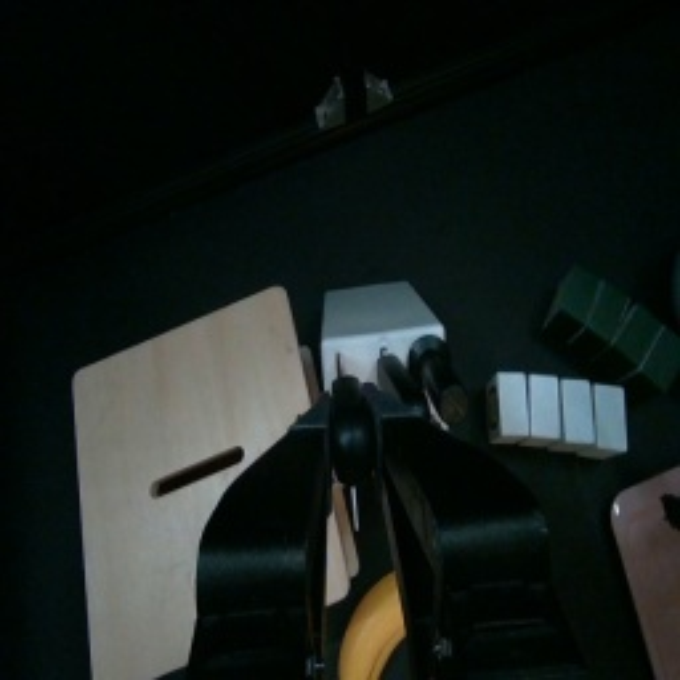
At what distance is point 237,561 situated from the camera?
70 mm

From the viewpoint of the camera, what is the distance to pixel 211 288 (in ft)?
1.31

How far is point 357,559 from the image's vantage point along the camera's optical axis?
0.32 meters

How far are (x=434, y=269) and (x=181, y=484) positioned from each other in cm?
25.0

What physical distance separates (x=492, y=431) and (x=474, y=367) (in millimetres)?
46

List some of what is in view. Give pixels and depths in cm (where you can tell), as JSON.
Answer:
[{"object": "white box", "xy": [386, 325]}, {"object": "pale board", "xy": [187, 466], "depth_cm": 24.9}]

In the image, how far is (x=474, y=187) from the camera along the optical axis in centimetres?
39.5

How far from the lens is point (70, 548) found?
1.169 feet

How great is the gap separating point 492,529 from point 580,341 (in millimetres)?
315

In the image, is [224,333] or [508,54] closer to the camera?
[224,333]

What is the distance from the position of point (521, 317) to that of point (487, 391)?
0.210 ft

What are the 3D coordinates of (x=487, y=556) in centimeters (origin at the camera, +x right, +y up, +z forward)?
(2.5, -2.7, 7.1)

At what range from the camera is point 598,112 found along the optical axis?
1.313ft

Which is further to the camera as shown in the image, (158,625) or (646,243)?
(646,243)

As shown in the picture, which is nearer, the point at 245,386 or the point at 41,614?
the point at 245,386

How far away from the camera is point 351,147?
41.8cm

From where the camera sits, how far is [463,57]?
402mm

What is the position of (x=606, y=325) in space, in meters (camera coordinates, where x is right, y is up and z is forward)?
(0.208, 0.011, 0.323)
